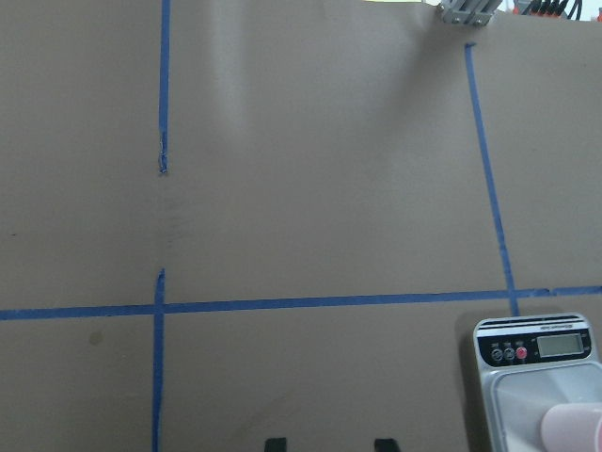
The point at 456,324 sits 49.6 centimetres from the camera.
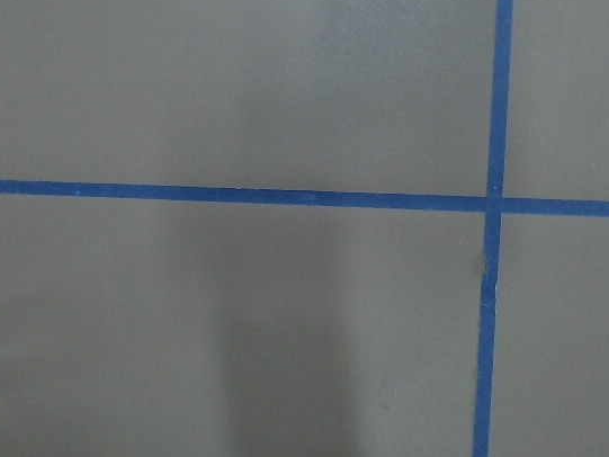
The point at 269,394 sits 36.0 centimetres from the camera.
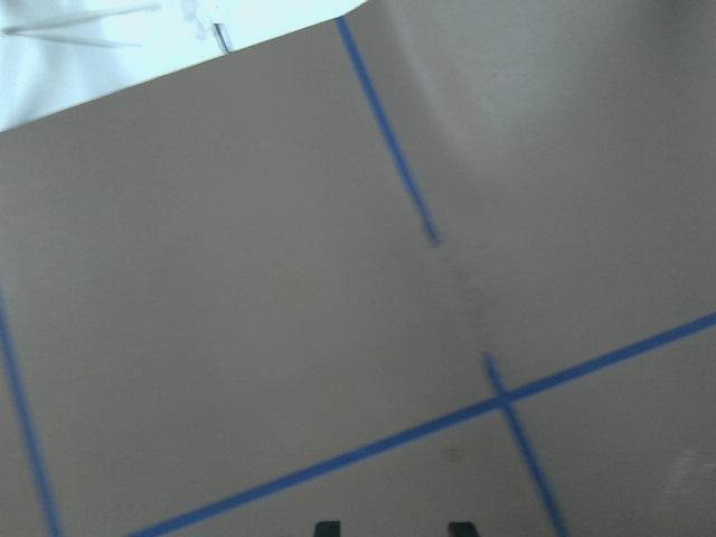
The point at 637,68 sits 50.3 centimetres from the camera.
